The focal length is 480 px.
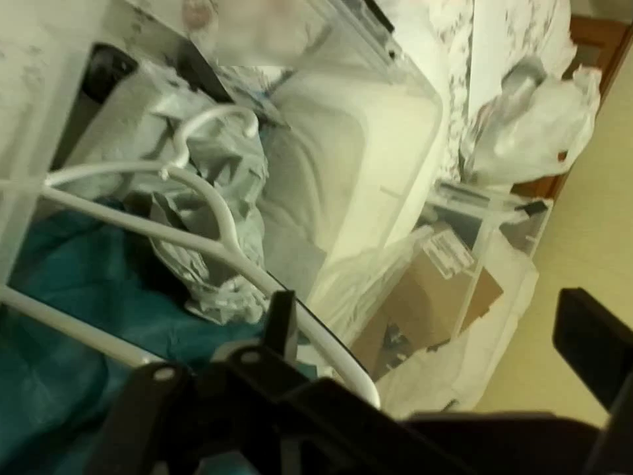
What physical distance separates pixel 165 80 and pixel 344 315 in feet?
1.655

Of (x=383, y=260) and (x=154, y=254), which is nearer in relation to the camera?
(x=154, y=254)

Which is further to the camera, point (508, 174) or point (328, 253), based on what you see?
point (508, 174)

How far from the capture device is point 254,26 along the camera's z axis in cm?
59.1

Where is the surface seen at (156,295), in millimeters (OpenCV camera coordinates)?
(-116, 43, 358)

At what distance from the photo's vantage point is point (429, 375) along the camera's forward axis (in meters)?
1.101

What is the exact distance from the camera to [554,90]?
1098 millimetres

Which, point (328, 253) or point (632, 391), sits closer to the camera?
point (632, 391)

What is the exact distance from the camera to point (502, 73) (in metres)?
1.143

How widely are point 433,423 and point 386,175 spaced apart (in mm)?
525

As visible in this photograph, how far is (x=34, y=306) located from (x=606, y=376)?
0.303 metres

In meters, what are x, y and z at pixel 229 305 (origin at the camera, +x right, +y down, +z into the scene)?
(-0.062, 0.049, 0.352)

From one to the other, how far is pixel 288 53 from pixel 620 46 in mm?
1339

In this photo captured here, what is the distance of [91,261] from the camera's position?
1.159 feet

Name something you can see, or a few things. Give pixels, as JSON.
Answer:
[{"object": "hanger", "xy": [249, 268]}]

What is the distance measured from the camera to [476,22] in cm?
95.2

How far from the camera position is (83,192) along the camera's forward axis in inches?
14.99

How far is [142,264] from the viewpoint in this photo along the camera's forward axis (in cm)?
37.3
